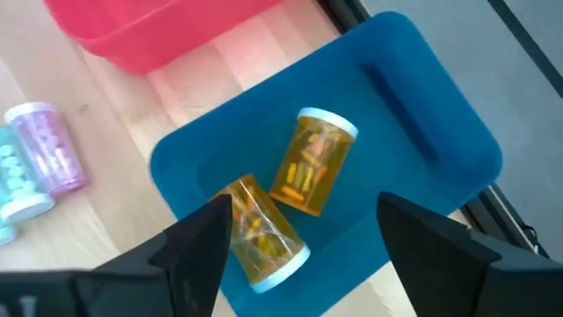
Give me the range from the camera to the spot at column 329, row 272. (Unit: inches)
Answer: 7.0
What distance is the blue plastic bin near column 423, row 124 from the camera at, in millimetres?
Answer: 217
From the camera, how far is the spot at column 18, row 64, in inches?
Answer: 8.4
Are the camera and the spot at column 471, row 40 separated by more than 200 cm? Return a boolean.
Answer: false
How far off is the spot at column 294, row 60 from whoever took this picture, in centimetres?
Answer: 24.0
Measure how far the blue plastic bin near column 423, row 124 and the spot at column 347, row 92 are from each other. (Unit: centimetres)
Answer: 6.6
